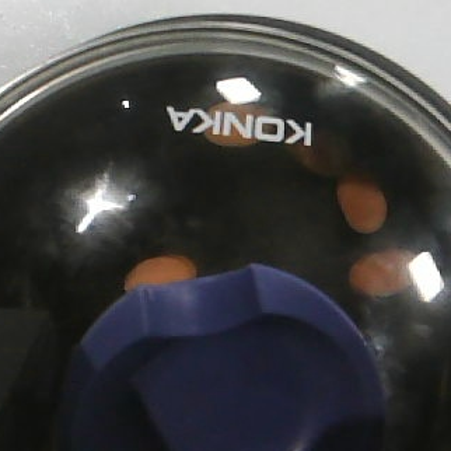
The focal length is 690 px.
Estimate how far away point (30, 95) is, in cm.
16.6
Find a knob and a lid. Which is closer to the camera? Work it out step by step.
Knob: at (224, 419), depth ≈ 9.4 cm
Lid: at (224, 125), depth ≈ 16.7 cm
Depths: 9.4 < 16.7
Answer: knob
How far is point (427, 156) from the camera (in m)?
0.169
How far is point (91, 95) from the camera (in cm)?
16.7
